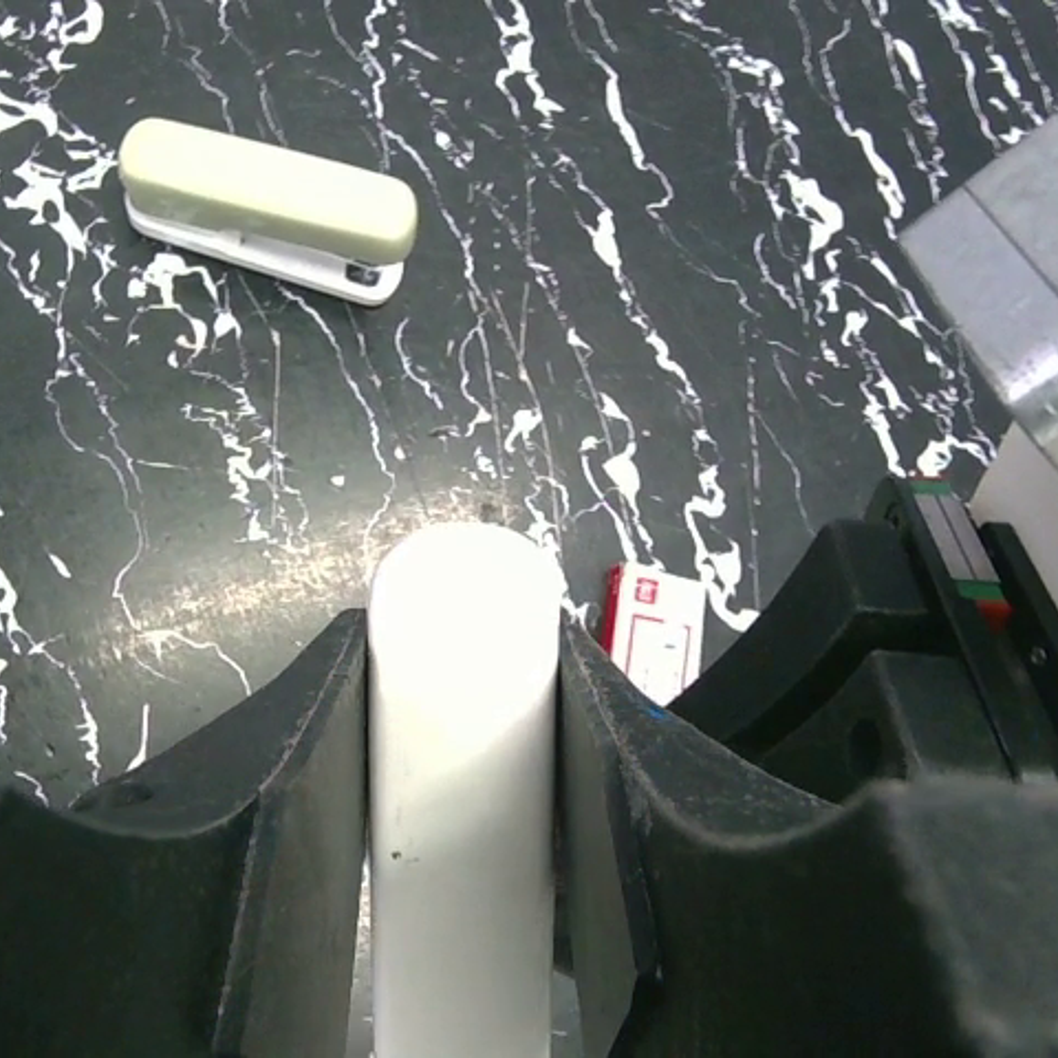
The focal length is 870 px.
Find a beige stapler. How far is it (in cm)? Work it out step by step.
Position in the image: (267, 210)
Edge pixels: (117, 163), (408, 250)
Size in pixels = sqrt((408 - 117)^2 + (250 - 163)^2) = 304 px
Physical size ≈ 10.4 cm
Distance from the camera = focal length * physical size / size in pixels = 870 * 10.4 / 304 = 29.8 cm
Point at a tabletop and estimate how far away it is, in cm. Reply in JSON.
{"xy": [9, 554], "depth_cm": 29.2}
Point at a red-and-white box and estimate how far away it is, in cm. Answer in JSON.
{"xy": [657, 629], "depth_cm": 34.8}
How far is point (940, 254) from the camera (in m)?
0.10
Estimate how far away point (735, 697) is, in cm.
14.7
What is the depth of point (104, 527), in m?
0.30
